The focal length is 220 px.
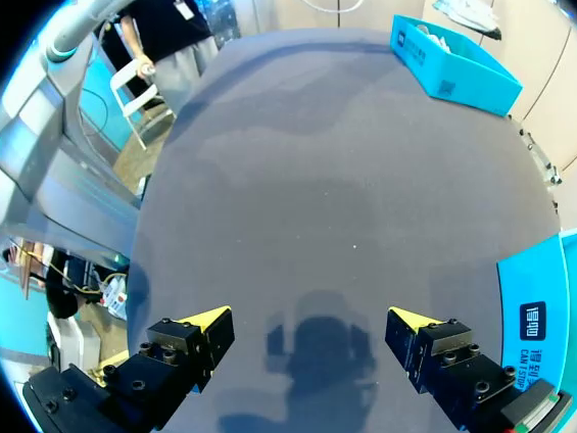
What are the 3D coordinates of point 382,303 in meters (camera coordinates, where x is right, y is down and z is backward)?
(0.117, 0.110, -0.237)

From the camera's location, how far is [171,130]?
457 mm

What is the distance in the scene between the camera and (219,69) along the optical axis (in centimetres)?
56.6

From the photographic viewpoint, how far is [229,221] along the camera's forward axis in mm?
320

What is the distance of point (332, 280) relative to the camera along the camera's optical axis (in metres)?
0.261

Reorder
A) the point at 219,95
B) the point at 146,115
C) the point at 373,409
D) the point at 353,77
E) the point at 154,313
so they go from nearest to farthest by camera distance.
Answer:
the point at 373,409 < the point at 154,313 < the point at 353,77 < the point at 219,95 < the point at 146,115

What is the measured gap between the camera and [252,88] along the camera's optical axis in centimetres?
46.9

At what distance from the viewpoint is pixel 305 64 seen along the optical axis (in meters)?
0.491

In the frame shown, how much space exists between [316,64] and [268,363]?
0.667 metres

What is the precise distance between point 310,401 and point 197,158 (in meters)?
0.448

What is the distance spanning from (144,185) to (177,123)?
2.401 feet

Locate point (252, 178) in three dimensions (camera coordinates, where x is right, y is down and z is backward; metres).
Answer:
(-0.059, -0.063, -0.345)

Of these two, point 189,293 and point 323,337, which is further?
point 189,293

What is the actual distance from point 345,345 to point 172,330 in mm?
224

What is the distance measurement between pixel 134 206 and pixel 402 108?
34.02 inches

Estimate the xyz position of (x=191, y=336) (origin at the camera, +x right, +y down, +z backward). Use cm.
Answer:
(-4.0, 4.6, -6.9)

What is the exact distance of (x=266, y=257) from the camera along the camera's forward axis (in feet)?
0.942

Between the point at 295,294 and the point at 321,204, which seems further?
the point at 321,204

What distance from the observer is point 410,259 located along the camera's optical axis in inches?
9.94

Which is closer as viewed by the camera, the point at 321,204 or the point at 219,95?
the point at 321,204

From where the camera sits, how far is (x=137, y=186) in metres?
1.506

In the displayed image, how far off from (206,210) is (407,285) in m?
0.320

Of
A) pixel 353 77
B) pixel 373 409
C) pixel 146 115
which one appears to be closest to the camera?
pixel 373 409
